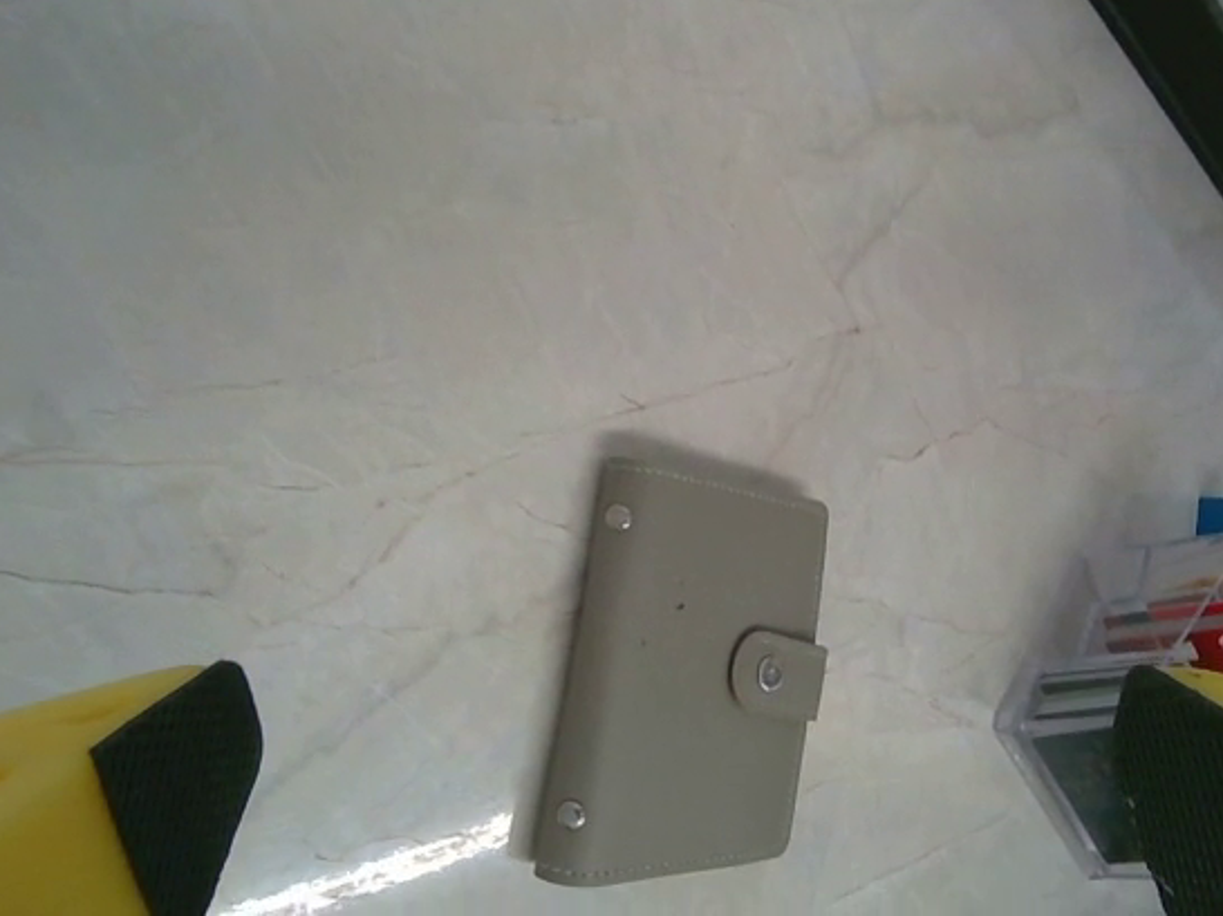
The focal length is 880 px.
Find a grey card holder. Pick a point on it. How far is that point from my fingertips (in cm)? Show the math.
Where the fingertips would meet: at (684, 714), depth ≈ 9.3 cm
Grey card holder: at (697, 659), depth ≈ 23.5 cm
Ahead = object depth − fingertip depth = 23.5 − 9.3 = 14.2 cm
Right of the fingertips ≈ 0.5 cm
Down from the fingertips ≈ 3.9 cm
Total distance = √(ahead² + right² + down²) = √(14.2² + 0.5² + 3.9²) = 14.7 cm
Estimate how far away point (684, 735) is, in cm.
23.3
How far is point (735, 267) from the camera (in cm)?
27.2
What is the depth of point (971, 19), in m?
0.362
